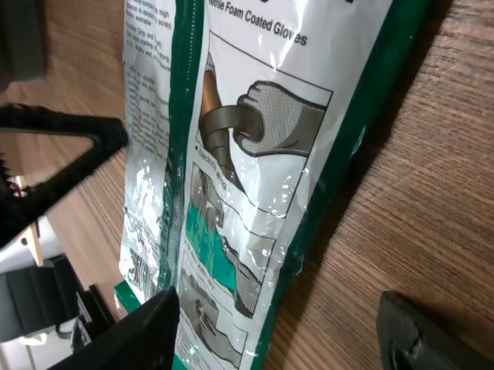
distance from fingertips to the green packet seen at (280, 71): 64 millimeters
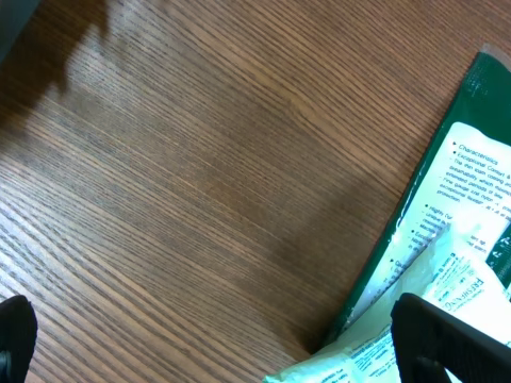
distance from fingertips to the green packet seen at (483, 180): 164 millimeters
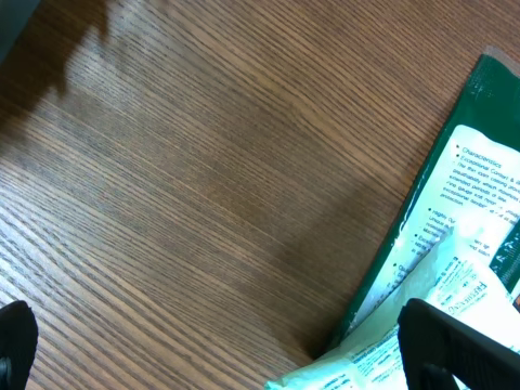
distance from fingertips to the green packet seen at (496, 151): 173 millimeters
